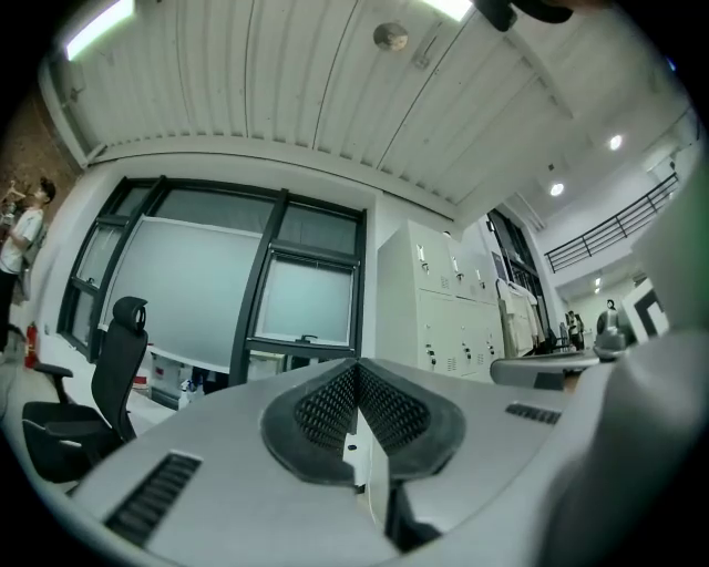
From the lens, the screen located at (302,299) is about 1.39 meters away.
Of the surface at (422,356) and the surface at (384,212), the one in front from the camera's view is the surface at (422,356).
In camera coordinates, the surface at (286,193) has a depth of 1.61 meters.
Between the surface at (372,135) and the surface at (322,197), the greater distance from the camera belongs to the surface at (322,197).
